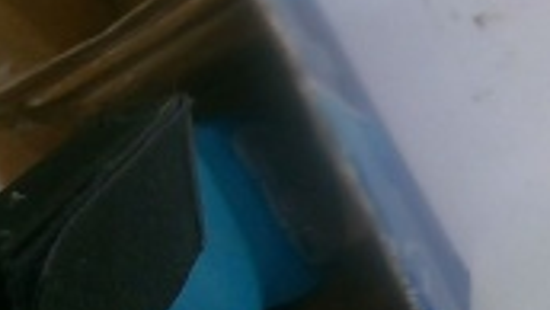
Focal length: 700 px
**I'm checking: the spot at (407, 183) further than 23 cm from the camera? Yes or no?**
yes

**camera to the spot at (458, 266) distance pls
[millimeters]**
about 354 mm

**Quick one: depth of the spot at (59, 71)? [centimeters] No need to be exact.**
about 25 cm

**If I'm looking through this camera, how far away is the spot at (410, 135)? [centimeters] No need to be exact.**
about 37 cm

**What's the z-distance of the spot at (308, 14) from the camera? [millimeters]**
about 312 mm

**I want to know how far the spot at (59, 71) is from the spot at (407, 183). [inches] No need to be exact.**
about 6 in

